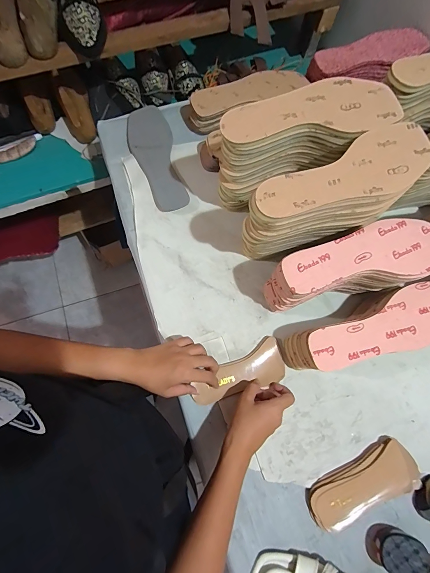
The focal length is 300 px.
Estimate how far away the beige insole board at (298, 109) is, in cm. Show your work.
Opposite edges: (219, 122), (402, 111)
Real size ≈ 23.9 cm
Apparent size = √((402 - 219)² + (122 - 111)²) = 183 px
Distance = focal length × real size / apparent size = 300 × 23.9 / 183 = 39.2 cm
